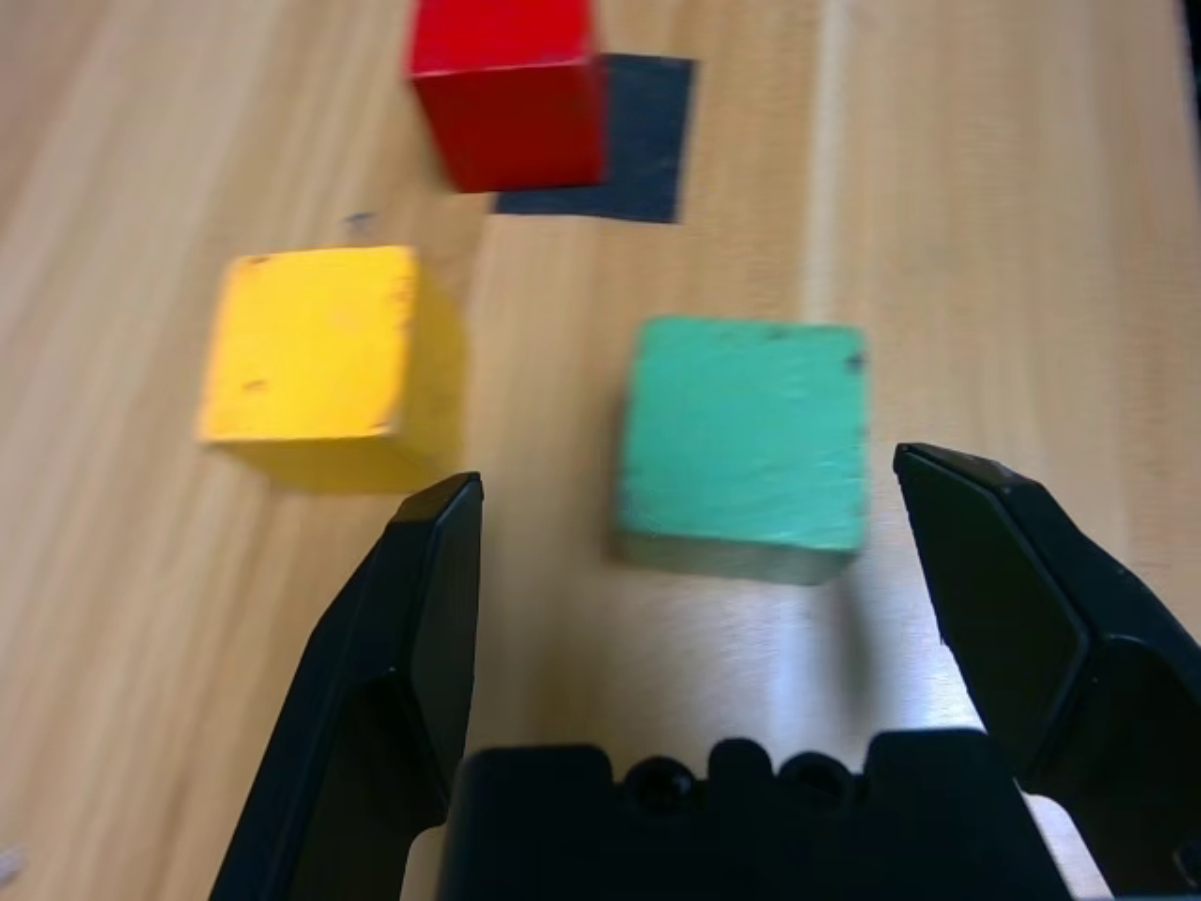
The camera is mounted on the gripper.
Determine the physical width of the yellow block near (334, 380). Answer in centimetres. Roughly is fine. 5 centimetres
Estimate how far the green block near (744, 451) lies from the yellow block near (334, 380) in the physical scene. Answer in centimetres. Roughly is fine. 7 centimetres
In this image, is the green block near (744, 451) narrower than 7.9 centimetres? yep
Which of the red block near (507, 74) and the yellow block near (334, 380) is at the greater distance from the camera? the red block
